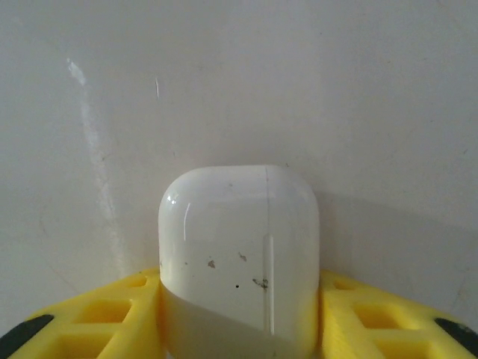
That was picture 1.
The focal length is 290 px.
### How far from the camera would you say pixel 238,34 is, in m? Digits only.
0.091

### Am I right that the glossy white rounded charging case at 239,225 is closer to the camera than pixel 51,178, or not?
yes

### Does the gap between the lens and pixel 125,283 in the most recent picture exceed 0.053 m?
yes

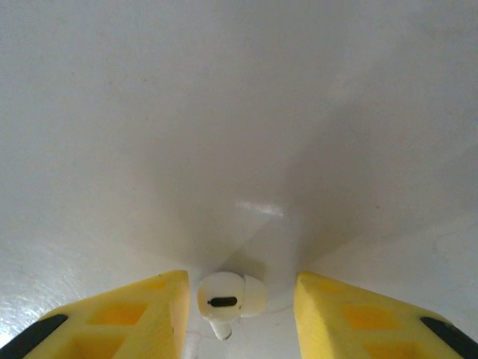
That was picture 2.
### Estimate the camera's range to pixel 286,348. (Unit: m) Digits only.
0.115

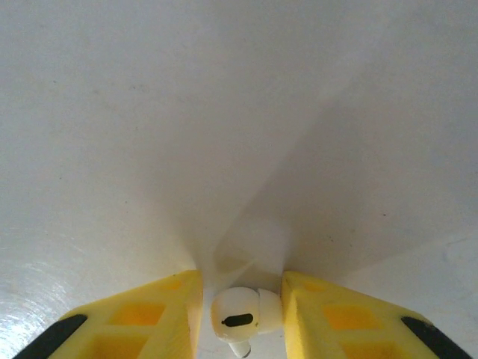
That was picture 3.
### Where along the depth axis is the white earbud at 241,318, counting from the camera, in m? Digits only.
0.085

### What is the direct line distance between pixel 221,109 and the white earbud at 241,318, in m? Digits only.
0.060

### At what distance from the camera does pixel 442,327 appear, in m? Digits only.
0.095

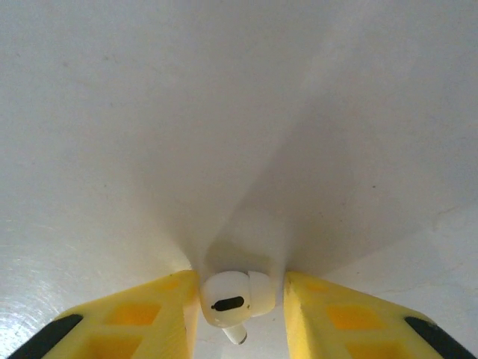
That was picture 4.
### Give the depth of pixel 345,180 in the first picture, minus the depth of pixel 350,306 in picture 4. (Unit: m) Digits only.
0.023

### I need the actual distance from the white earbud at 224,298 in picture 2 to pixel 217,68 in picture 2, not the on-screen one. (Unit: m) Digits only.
0.065

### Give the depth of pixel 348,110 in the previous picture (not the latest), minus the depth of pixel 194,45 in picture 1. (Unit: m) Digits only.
-0.028

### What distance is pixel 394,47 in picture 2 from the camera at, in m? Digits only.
0.061

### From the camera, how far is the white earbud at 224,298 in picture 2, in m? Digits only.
0.088

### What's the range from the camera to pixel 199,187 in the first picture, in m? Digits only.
0.076

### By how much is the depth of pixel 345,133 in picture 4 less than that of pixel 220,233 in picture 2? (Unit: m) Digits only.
0.024

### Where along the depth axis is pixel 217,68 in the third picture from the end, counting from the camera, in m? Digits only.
0.067

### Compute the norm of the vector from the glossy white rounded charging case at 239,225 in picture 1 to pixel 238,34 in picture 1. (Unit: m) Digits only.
0.059

